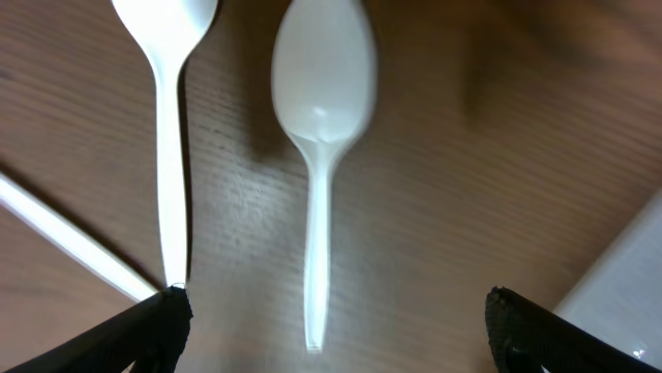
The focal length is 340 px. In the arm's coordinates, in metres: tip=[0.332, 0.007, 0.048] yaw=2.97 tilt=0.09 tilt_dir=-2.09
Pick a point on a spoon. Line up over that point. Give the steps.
Spoon: at (323, 67)
Spot straight below the gripper: (328, 214)
Offset right in the picture ≈ -0.002 m
Offset up in the picture ≈ 0.062 m
Picture right, in the arm's axes = (cos(yaw), sin(yaw)) = (cos(2.97), sin(2.97)) = (-0.985, 0.171)
Picture up, in the arm's axes = (-sin(yaw), cos(yaw)) = (-0.171, -0.985)
Move = offset right * picture right + offset up * picture up = -0.002 * (-0.985, 0.171) + 0.062 * (-0.171, -0.985) = (-0.009, -0.061) m
New position = tip + move = (0.332, 0.007) + (-0.009, -0.061) = (0.323, -0.054) m
Length of the move = sqrt((-0.009)^2 + (-0.061)^2) = 0.062 m
Lined up before the move (within 0.02 m)? 0.062 >= 0.02, so no
